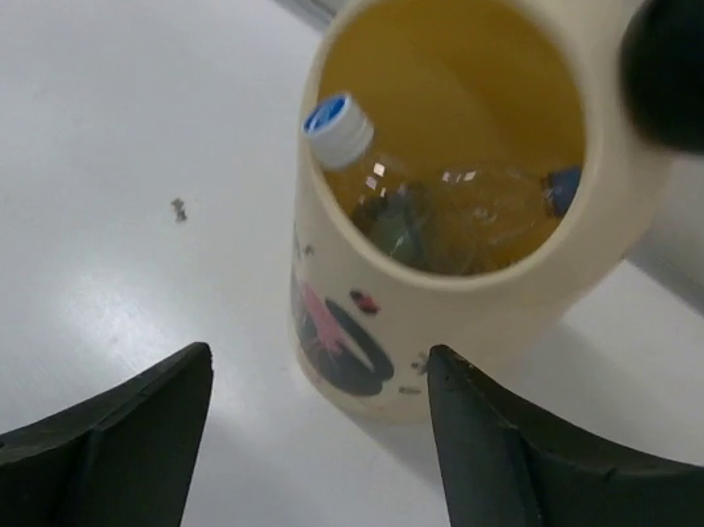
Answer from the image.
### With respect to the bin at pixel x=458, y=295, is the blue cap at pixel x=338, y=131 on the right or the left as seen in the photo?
Left

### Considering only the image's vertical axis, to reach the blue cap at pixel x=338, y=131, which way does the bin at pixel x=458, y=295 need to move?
Up

